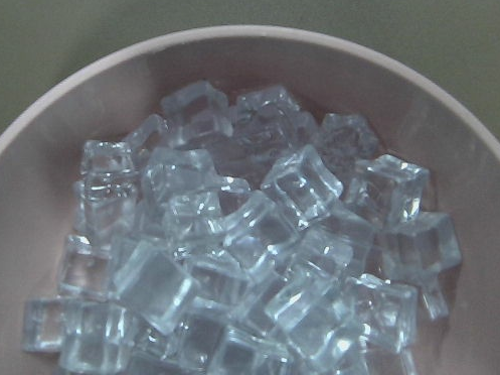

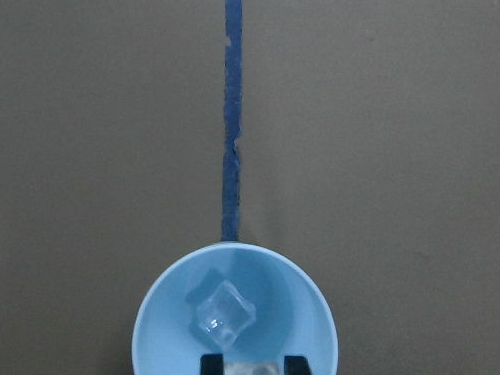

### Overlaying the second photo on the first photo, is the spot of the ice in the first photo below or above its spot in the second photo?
above

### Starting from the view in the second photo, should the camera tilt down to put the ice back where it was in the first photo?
yes

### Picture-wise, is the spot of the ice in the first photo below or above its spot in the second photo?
above

